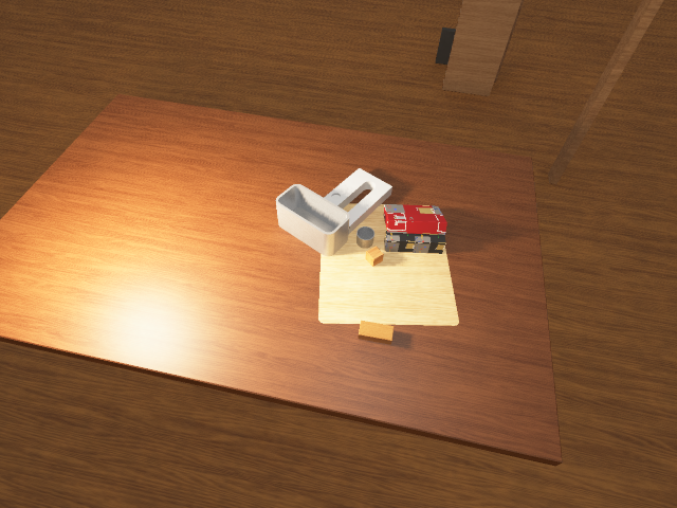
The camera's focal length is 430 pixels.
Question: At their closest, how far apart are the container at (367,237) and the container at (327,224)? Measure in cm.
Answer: 1.9

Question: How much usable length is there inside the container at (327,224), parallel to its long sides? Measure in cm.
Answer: 15.2

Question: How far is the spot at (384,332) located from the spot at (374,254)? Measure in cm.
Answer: 18.3

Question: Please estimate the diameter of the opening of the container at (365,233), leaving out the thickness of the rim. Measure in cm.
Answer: 3.7

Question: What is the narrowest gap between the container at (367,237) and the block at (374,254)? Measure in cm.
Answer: 2.0

